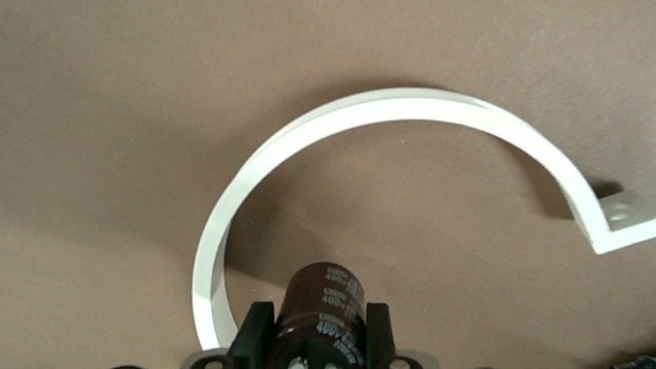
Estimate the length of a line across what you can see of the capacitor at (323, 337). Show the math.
Actual size ~ 2.6 cm
Edge pixels: (275, 337), (364, 337)
Size in pixels = 364 - 275 = 89 px
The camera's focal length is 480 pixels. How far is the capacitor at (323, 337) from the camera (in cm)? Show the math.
Distance = focal length * actual size / size in pixels = 480 * 2.6 / 89 = 14.0 cm
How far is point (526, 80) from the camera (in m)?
0.172
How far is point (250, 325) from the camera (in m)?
0.147
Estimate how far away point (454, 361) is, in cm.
21.0
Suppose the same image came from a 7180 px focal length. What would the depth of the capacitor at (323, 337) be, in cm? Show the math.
Distance = focal length * actual size / size in pixels = 7180 * 2.6 / 89 = 209.8 cm
